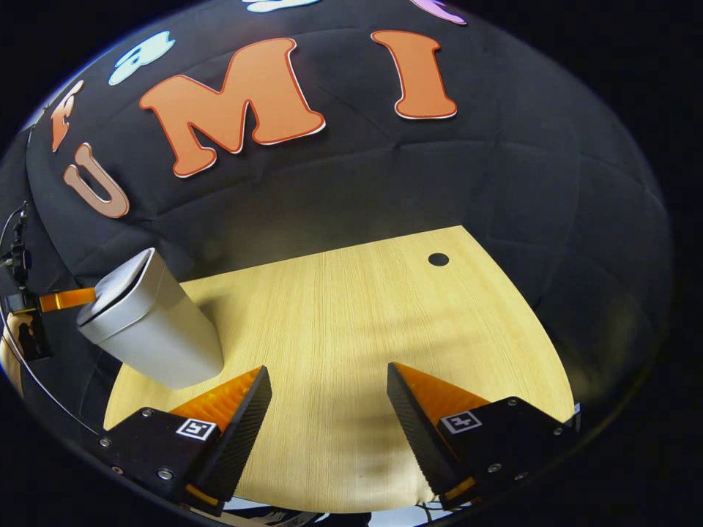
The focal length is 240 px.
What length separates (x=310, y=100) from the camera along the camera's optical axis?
0.381 metres

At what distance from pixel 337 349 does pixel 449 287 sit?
11.75 inches

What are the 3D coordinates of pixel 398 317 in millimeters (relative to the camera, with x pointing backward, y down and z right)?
(-483, 127, 102)

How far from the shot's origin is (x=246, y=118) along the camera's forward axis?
1.239 ft

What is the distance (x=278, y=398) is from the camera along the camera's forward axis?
0.360 metres

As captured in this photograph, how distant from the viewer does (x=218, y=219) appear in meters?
0.536

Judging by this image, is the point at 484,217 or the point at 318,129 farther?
the point at 484,217

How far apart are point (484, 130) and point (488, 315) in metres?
0.527

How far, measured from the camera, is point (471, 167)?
21.60 inches

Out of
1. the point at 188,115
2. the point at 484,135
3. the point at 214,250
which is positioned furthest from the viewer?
the point at 214,250

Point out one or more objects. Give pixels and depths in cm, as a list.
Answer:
- grey desktop bin (154, 337): 29.0 cm

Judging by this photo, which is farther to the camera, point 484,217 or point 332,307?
point 484,217

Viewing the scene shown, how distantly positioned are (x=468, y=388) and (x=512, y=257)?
76.1cm

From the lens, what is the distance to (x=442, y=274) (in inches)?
22.18

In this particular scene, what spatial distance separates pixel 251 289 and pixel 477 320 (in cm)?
60.9

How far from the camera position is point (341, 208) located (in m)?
0.599

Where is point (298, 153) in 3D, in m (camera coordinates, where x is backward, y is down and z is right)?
(-0.470, -0.282, -0.110)

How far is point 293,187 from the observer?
0.531 meters
